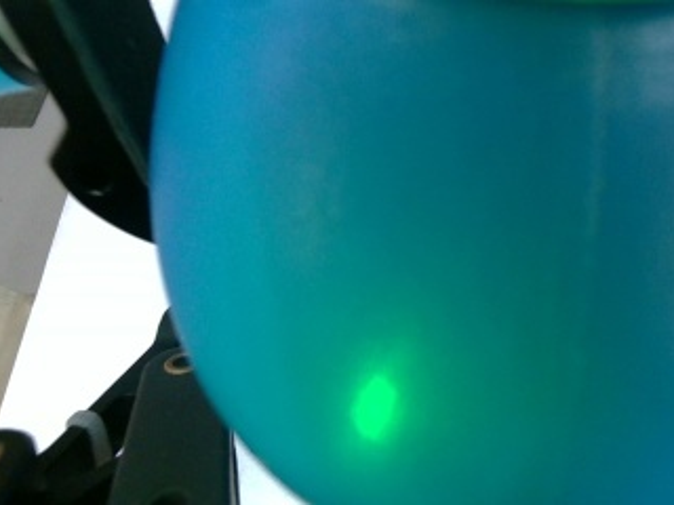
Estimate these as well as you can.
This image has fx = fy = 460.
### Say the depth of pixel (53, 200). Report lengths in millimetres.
1193 mm.

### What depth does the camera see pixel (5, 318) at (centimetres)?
38.4 cm.

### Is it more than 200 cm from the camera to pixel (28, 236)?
No.

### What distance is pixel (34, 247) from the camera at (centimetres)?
110.7 cm.

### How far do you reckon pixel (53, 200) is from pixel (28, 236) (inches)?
4.6 in.

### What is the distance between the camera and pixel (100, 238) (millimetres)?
281 mm.

